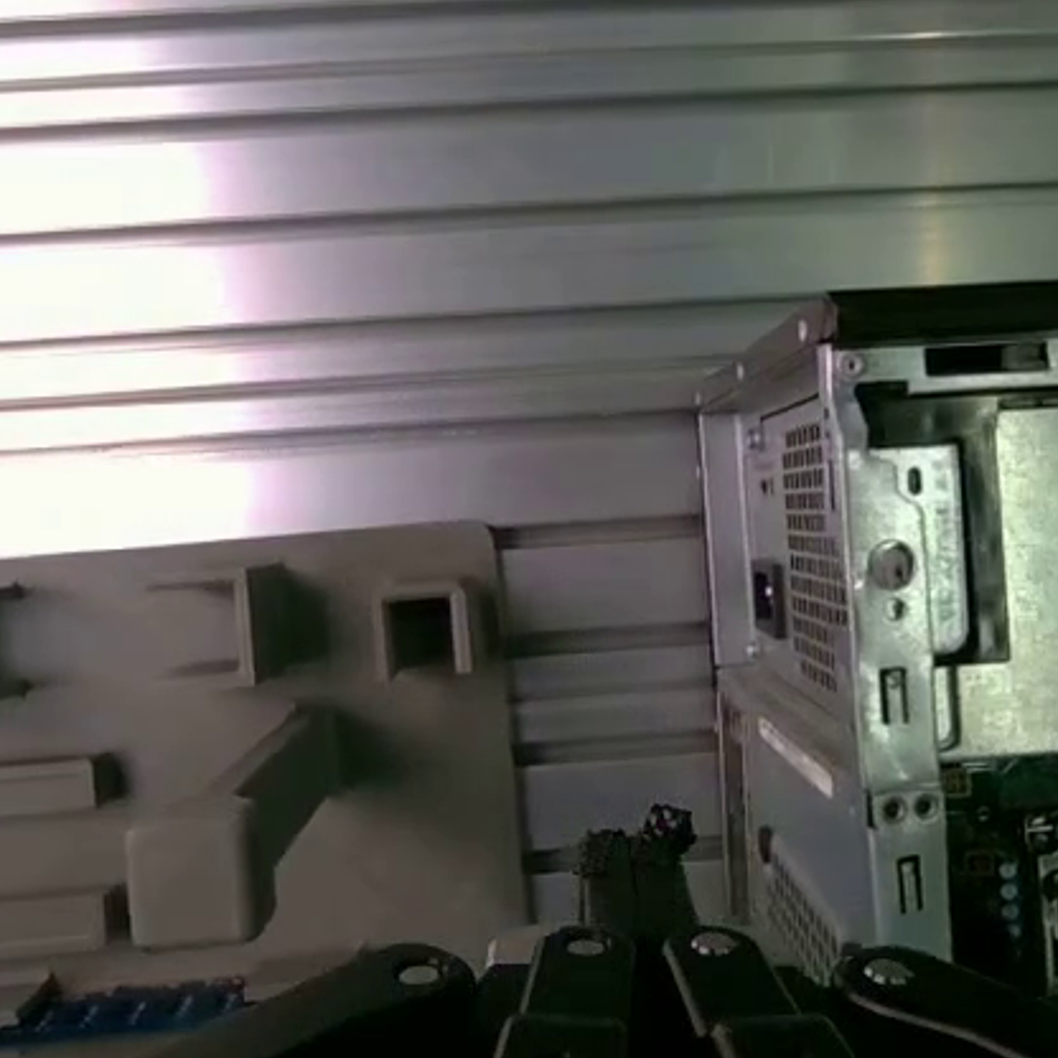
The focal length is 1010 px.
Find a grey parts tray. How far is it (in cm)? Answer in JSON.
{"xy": [260, 771], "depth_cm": 26.8}
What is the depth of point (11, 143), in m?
0.368
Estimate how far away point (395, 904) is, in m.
0.358
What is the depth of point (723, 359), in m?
0.375
